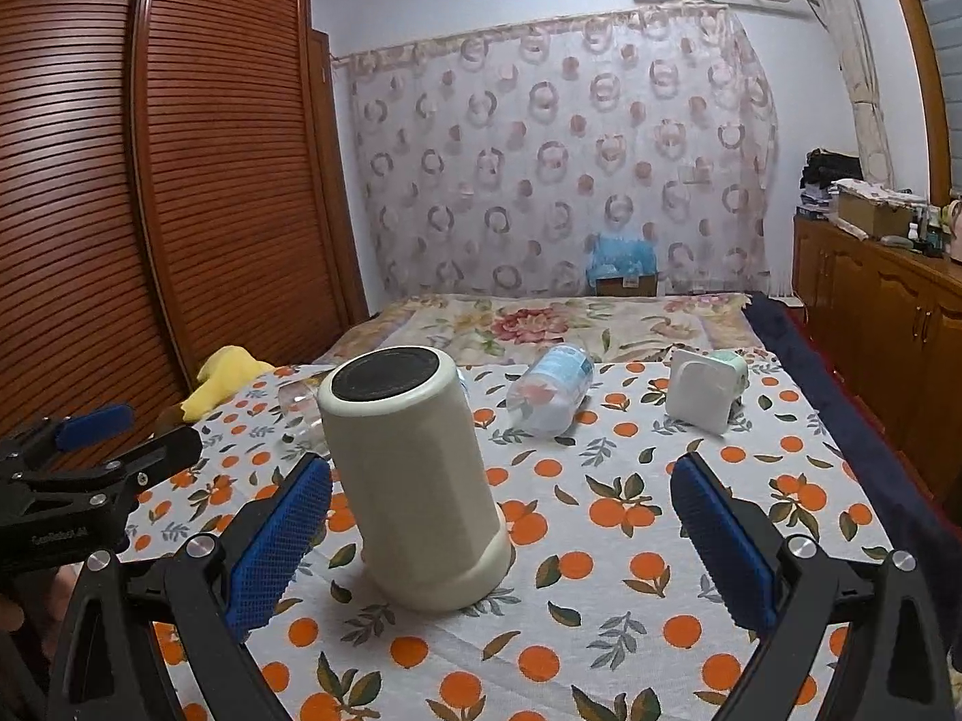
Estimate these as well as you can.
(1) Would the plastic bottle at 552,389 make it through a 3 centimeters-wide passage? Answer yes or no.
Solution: no
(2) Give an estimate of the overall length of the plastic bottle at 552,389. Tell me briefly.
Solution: Somewhere around 9.0 centimeters.
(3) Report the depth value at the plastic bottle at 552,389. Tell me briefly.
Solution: 33.1 centimeters, roughly.
